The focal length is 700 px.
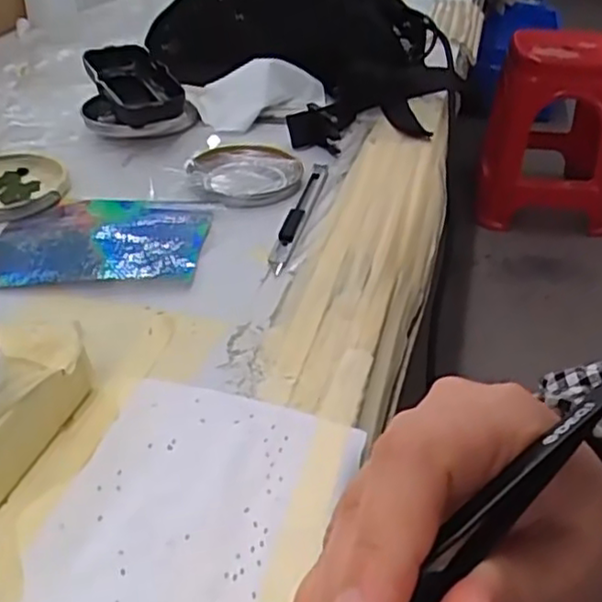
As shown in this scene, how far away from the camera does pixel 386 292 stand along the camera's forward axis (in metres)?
0.385

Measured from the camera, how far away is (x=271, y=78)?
590 millimetres

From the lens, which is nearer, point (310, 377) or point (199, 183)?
point (310, 377)

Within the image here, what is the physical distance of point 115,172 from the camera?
522mm

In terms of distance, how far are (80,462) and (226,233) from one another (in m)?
0.188

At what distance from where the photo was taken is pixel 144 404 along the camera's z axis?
1.034 ft

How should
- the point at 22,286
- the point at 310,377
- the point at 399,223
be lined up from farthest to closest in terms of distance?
the point at 399,223 > the point at 22,286 > the point at 310,377

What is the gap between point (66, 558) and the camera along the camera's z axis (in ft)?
0.832

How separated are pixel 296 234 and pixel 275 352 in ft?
0.346

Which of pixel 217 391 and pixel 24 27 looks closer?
pixel 217 391

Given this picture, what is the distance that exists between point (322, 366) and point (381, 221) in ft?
0.436

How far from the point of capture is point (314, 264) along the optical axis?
0.401 metres

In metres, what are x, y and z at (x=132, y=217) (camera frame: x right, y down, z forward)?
(-0.108, -0.054, 0.455)

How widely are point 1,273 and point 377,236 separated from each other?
0.216 metres

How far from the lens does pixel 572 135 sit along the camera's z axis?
2.189 m

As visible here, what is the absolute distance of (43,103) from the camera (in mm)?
607

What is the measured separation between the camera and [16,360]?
29.1cm

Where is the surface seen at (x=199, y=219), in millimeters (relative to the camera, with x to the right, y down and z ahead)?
(-64, -52, 446)

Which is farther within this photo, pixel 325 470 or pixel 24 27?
pixel 24 27

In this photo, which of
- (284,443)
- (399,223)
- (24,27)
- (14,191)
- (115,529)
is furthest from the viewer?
(24,27)

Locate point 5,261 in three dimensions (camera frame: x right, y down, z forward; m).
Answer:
(-0.168, -0.022, 0.407)

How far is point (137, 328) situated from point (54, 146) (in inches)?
9.18

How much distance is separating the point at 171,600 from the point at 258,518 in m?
0.042
